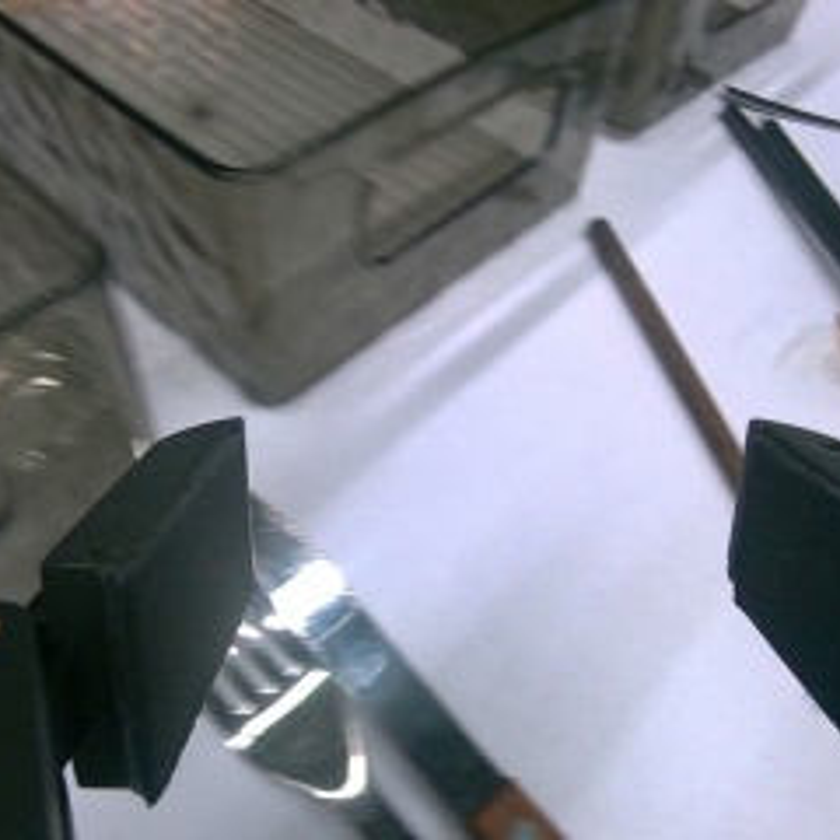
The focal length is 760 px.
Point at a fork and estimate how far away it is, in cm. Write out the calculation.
Pixel: (281, 712)
Opposite edges: (269, 772), (348, 703)
Size in the image = √((348 - 269)² + (772 - 703)²) = 105 px
Real size ≈ 2.1 cm
Distance = focal length × real size / size in the image = 760 × 2.1 / 105 = 15.2 cm
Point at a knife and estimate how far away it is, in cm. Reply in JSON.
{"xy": [302, 582], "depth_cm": 17.7}
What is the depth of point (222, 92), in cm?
30.5
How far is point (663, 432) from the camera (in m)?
0.215
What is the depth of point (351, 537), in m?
0.189
